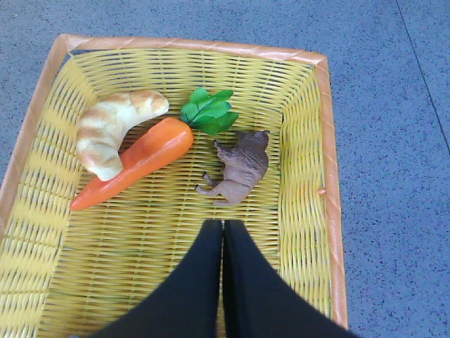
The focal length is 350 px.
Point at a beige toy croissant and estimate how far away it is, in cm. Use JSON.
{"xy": [105, 123], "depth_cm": 33.9}
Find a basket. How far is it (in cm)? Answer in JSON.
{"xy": [77, 267], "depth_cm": 33.5}
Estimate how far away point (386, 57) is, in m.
0.455
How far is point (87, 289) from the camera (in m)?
0.329
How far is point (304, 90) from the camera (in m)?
0.379
